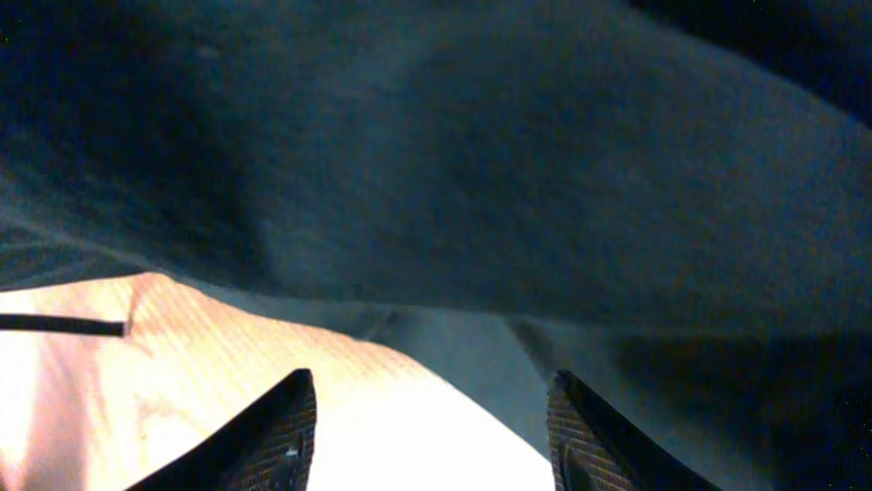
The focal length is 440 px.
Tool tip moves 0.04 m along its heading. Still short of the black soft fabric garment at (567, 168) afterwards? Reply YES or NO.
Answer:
YES
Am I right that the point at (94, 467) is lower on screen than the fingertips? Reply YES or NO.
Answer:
YES
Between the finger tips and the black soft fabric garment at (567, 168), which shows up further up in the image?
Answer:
the black soft fabric garment at (567, 168)
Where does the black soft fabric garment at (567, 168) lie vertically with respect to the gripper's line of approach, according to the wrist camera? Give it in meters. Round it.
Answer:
up by 0.03
